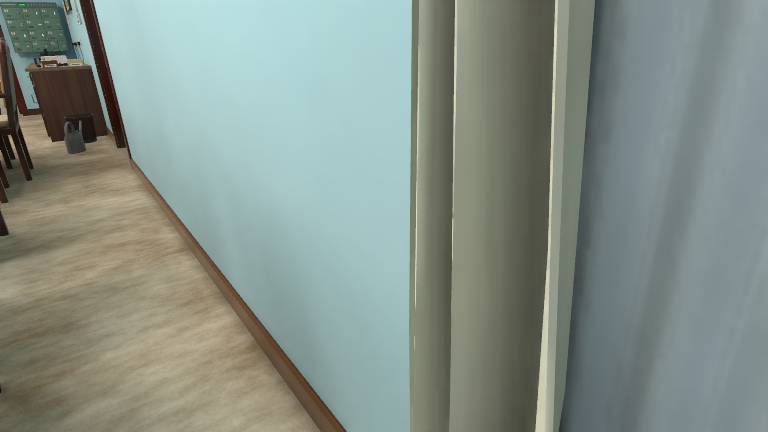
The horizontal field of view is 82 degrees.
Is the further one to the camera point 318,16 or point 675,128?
point 318,16

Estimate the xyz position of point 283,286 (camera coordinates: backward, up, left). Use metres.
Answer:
(-1.187, -0.189, 0.269)

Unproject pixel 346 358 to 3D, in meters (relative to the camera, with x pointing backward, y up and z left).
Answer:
(-0.950, -0.305, 0.080)

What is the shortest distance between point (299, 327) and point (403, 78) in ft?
2.59

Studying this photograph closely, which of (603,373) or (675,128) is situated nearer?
(675,128)

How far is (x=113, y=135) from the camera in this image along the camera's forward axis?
15.347 ft

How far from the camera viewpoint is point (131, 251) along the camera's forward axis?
2246mm

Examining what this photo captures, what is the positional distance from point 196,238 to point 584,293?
204.2cm

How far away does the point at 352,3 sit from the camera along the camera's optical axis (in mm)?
624

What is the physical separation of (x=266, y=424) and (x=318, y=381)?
218 mm

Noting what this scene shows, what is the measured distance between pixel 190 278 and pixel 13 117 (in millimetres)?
2585

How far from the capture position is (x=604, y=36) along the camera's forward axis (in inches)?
11.74

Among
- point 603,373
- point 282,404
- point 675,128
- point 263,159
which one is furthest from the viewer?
point 282,404

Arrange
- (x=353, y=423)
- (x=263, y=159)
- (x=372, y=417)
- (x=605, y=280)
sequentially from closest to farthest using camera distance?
(x=605, y=280)
(x=372, y=417)
(x=353, y=423)
(x=263, y=159)

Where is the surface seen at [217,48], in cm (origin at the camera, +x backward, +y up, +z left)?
(-116.5, 44.0, 43.7)

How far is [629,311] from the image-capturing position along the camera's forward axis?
34.0 centimetres

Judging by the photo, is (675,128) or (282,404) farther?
(282,404)

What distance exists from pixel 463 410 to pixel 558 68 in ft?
0.85

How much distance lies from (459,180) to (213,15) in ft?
3.57

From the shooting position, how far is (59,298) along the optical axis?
1843 mm

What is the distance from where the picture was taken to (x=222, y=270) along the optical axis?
1786 millimetres

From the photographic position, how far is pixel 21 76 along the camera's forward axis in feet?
22.37

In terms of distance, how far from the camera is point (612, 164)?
0.30 metres
